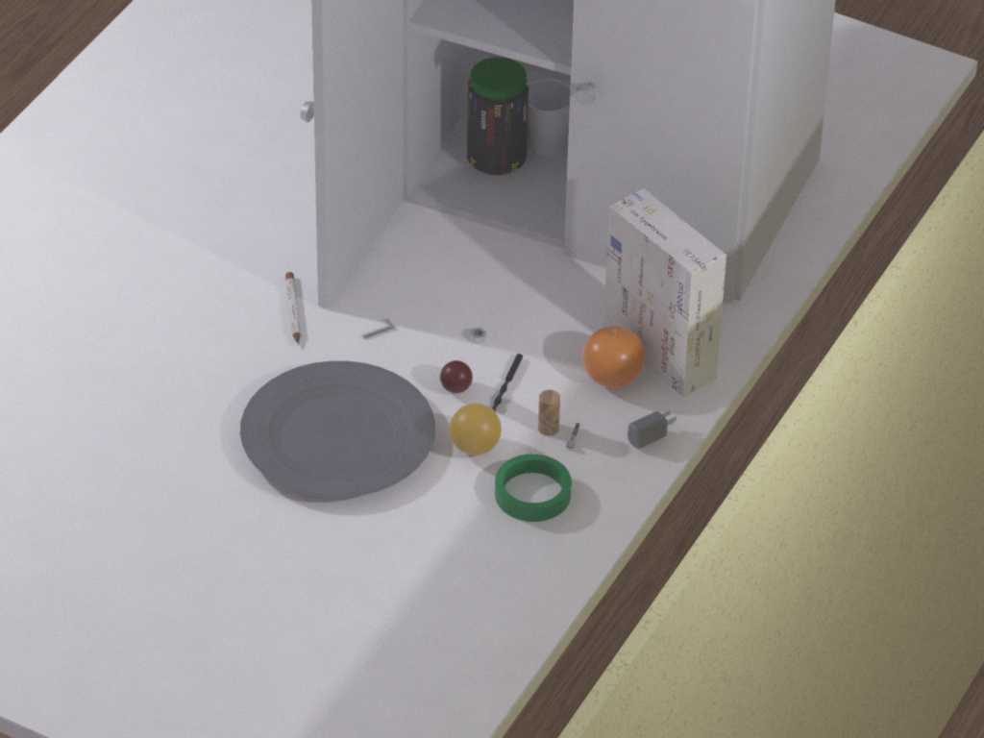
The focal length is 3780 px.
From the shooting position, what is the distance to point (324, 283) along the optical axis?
16.297 ft

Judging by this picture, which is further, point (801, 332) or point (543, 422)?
point (801, 332)

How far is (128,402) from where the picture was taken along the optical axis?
4.87m

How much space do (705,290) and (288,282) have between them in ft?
1.94

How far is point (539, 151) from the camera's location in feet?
17.09

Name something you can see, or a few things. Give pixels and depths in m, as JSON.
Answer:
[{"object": "cylinder", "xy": [549, 412], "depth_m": 4.805}, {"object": "ball", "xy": [455, 377], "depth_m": 4.858}]

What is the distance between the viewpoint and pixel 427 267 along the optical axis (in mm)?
5062

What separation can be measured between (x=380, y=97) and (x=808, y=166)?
632mm

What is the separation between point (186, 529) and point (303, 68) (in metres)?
0.91

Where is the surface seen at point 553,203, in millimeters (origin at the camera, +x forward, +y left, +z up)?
(5140, -84, 225)

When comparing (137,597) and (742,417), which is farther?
(742,417)

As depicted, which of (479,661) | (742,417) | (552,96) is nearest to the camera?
(479,661)

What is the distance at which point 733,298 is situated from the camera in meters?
5.02

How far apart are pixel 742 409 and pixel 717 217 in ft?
4.36

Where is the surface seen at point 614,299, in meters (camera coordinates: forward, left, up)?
(4.919, -0.159, 0.091)

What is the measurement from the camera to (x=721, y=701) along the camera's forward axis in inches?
177.08

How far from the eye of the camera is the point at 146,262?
16.599 ft

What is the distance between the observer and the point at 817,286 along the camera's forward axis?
505.6 cm
